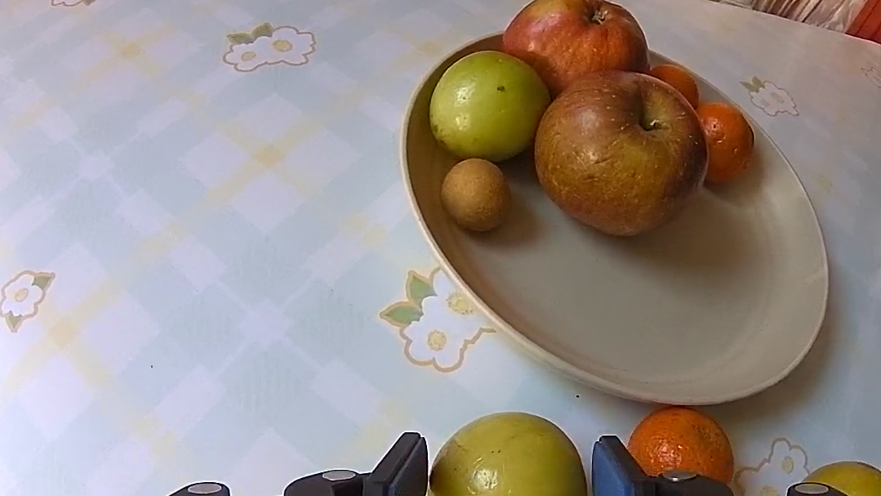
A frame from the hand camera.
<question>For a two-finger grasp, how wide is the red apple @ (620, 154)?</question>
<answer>6.0 centimetres</answer>
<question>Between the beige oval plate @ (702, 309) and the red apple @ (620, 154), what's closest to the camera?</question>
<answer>the red apple</answer>
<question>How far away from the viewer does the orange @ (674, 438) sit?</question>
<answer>18.9 centimetres</answer>
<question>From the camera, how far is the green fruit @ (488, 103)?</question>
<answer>22.1 centimetres</answer>
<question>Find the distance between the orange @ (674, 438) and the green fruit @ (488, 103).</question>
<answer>13.7 centimetres</answer>
